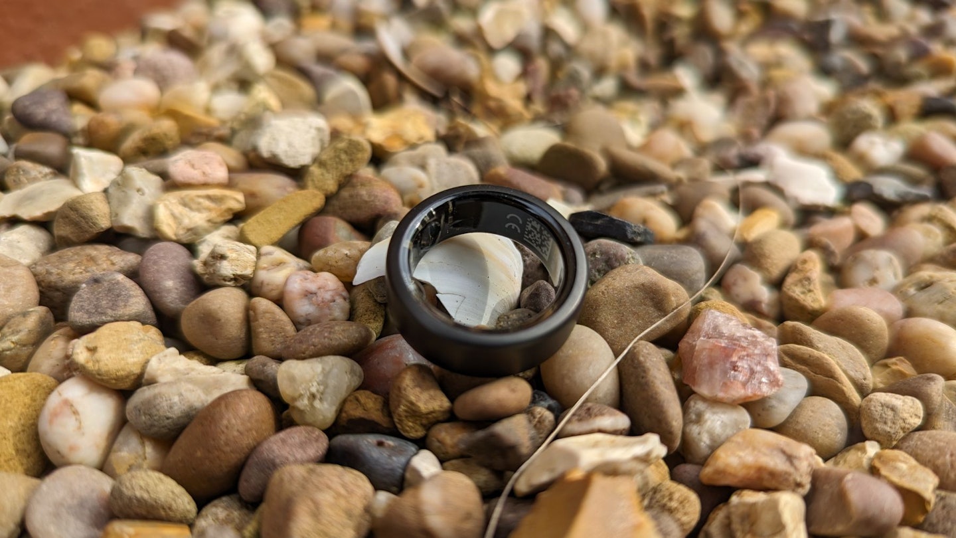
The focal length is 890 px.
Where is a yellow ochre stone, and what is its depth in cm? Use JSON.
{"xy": [281, 217], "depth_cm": 13.8}
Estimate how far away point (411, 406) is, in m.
0.11
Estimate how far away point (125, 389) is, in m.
0.12
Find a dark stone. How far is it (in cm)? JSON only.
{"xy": [374, 457], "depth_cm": 10.8}
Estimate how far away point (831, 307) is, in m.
0.14
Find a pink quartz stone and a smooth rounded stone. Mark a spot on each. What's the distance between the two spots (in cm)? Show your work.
Pink quartz stone: at (729, 359), depth: about 11.6 cm
Smooth rounded stone: at (761, 462), depth: about 10.8 cm
Offset across the image: about 1.2 cm
Depth offset = 11.6 - 10.8 = 0.8 cm
Distance = sqrt(offset across the image^2 + depth offset^2) = sqrt(1.2^2 + 0.8^2) = 1.4 cm
